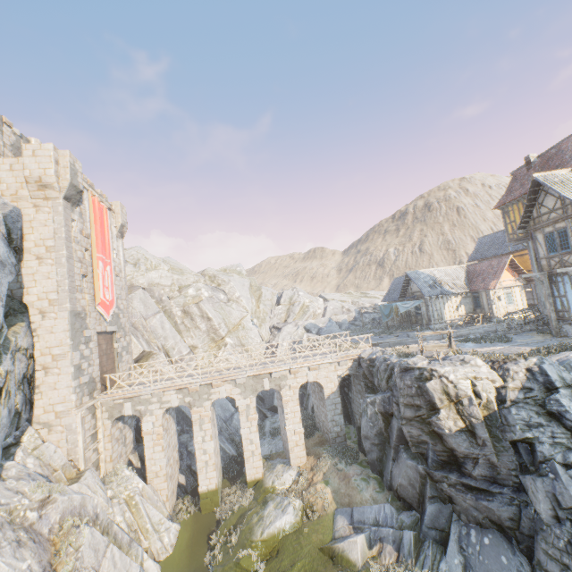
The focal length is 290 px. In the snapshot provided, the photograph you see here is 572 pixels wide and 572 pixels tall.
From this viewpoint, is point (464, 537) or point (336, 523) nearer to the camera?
point (464, 537)

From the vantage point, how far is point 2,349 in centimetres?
1198

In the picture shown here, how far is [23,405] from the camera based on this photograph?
1337 centimetres

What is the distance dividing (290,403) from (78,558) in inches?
485

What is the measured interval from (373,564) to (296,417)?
29.0ft

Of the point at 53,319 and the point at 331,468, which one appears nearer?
the point at 53,319

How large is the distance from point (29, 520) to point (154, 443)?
791 cm

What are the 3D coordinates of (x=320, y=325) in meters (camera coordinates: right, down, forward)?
(4.68, 5.41, 38.91)

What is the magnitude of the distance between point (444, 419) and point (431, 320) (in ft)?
62.6

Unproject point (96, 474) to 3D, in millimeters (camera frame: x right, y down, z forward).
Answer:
(-9909, 9816, 14922)

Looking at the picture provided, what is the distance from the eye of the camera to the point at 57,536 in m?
10.7

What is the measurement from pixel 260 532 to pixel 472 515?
960cm

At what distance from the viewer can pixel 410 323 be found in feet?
109

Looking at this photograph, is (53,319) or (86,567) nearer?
(86,567)

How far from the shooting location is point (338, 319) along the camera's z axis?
42.3 metres

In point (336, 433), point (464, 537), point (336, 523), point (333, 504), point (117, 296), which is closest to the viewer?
point (464, 537)

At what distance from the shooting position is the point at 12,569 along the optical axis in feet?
28.5

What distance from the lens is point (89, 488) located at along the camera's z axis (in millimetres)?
13781

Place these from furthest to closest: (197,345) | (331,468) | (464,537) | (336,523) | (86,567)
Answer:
(197,345) > (331,468) > (336,523) > (464,537) > (86,567)

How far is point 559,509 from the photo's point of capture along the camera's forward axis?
948cm

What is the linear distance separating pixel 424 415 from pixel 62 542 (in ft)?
50.9

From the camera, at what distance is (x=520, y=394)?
37.3ft

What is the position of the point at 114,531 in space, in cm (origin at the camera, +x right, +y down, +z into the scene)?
(-769, 1102, 1285)
